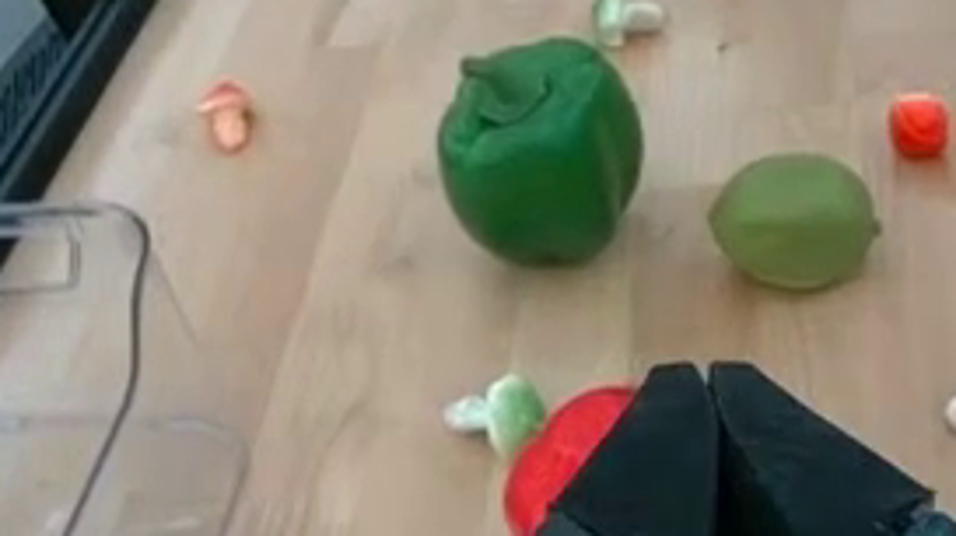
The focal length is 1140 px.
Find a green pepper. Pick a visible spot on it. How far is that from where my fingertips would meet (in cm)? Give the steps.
Where the fingertips would meet: at (705, 437), depth ≈ 11.0 cm
Green pepper: at (541, 145), depth ≈ 41.6 cm
Forward = object depth − fingertip depth = 41.6 − 11.0 = 30.6 cm
Right of the fingertips ≈ -3.2 cm
Down from the fingertips ≈ -5.3 cm
Distance = √(forward² + right² + down²) = √(30.6² + (-3.2)² + (-5.3)²) = 31.2 cm
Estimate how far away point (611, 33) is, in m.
0.56
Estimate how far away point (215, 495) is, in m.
0.41
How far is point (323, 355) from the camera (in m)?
0.46
